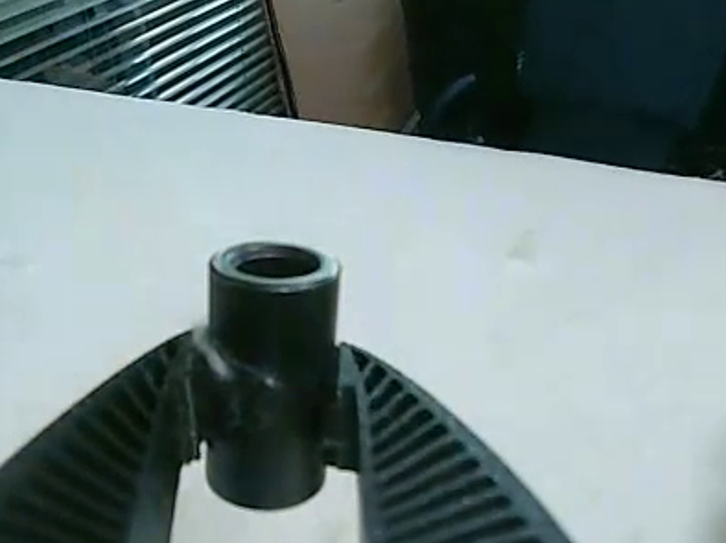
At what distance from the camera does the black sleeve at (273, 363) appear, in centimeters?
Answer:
The depth is 12cm.
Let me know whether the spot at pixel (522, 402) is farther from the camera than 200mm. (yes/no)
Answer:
Yes.
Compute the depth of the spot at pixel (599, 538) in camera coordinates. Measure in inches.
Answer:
Maybe 10in.
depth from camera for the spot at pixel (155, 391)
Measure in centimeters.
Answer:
Approximately 12cm.
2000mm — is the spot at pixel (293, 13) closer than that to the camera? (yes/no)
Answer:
Yes.
